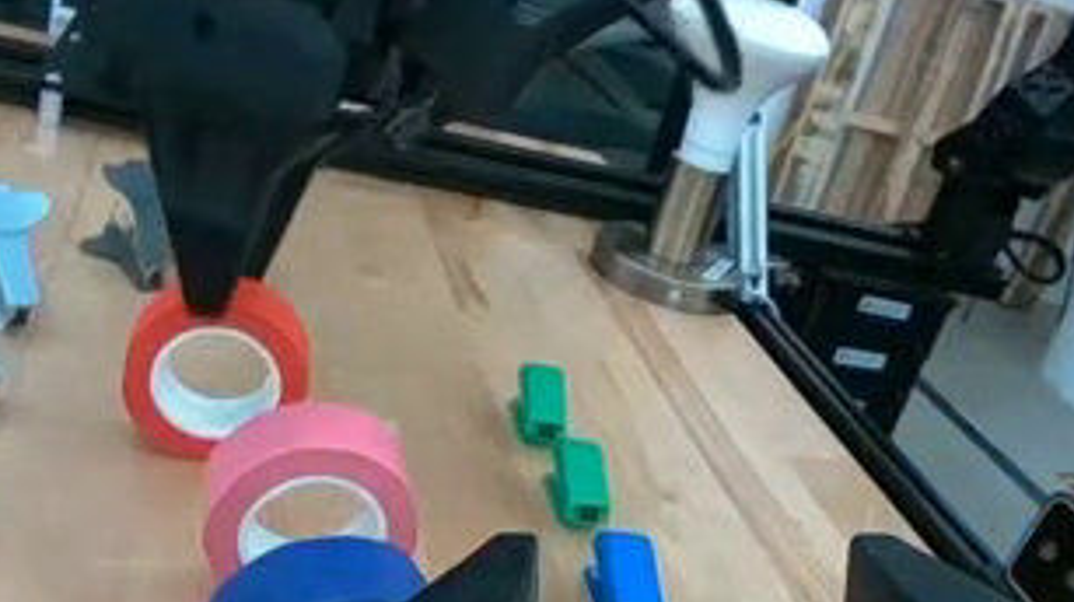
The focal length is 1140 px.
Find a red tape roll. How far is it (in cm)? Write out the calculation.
Location: (180, 421)
Endpoints: (124, 369), (309, 369)
Apparent size = 309 − 124 = 185 px
True size ≈ 6.3 cm
Depth = focal length × true size / apparent size = 1140 × 6.3 / 185 = 38.8 cm
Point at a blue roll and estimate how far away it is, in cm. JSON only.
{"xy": [313, 589], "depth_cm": 24.9}
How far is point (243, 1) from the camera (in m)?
0.30
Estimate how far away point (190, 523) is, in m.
0.38
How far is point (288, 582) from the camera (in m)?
0.25
